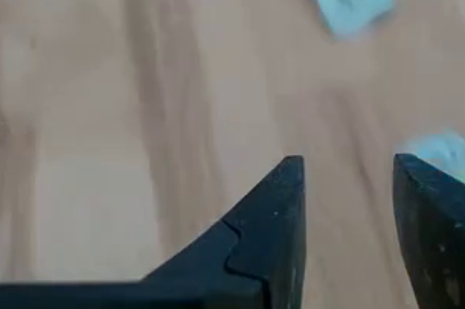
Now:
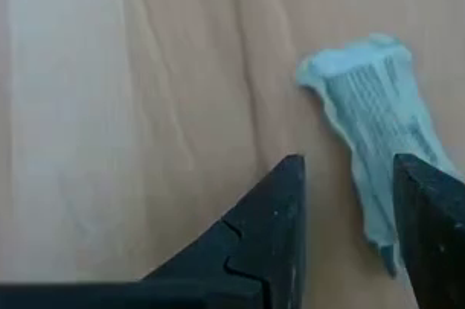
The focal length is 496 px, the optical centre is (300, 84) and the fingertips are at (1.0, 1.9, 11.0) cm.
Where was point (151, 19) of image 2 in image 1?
[297, 135]
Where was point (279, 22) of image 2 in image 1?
[375, 128]
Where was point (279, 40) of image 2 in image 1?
[377, 141]
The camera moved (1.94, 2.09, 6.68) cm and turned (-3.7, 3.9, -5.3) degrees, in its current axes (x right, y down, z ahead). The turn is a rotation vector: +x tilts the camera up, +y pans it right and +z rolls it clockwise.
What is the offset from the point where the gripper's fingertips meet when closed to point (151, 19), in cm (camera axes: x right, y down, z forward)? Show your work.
Match in image 1: (297, 135)
Lens distortion: small
Without the rotation = (297, 135) rotated by (3.7, -3.9, 5.3) degrees = (260, 101)
Shift in x = 260 - 151 = 109 px
Pixels from centre = 260 - 300 = -40 px
Depth = (focal length * move right - pixels from centre * move ahead) / shift = (496 * 1.94 - (-40) * 6.68) / 109 = (962.24 - (-267.2)) / 109 = 1229.44 / 109 = 11.3 cm
Right of the camera = (x - centre x) * depth / focal length = (151 - 300) * 11.3 / 496 = -3.4 cm
Down from the camera = (y - centre y) * depth / focal length = (19 - 84) * 11.3 / 496 = -1.5 cm
From the fingertips = (right, down, depth) - fingertips = (-3.4, -1.5, 11.3) - (1.0, 1.9, 11.0) = (-4.4, -3.4, 0.3) cm
Would the fingertips close on that exact spot? no
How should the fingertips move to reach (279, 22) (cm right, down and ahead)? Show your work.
Match in image 1: (375, 128)
Lens distortion: small
Without the rotation = (375, 128) rotated by (3.7, -3.9, 5.3) degrees = (338, 101)
Shift in y = 101 - 22 = 79 px
Pixels from centre = 101 - 84 = 17 px
Depth = (focal length * move down - pixels from centre * move ahead) / shift = (496 * 2.09 - 17 * 6.68) / 79 = (1036.64 - 113.56) / 79 = 923.08 / 79 = 11.7 cm
Right of the camera = (x - centre x) * depth / focal length = (279 - 300) * 11.7 / 496 = -0.5 cm
Down from the camera = (y - centre y) * depth / focal length = (22 - 84) * 11.7 / 496 = -1.5 cm
From the fingertips = (right, down, depth) - fingertips = (-0.5, -1.5, 11.7) - (1.0, 1.9, 11.0) = (-1.5, -3.4, 0.7) cm
Would the fingertips close on that exact spot? no
